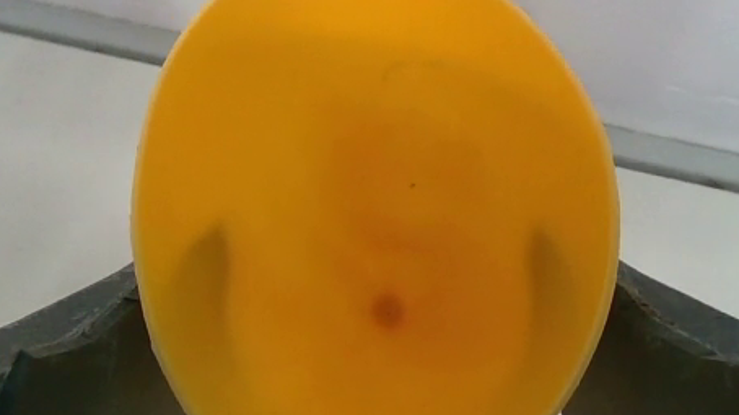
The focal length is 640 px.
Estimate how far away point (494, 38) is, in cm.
11.4
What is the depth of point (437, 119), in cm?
13.3
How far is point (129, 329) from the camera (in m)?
0.093
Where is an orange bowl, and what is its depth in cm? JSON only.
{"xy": [376, 187], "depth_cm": 14.2}
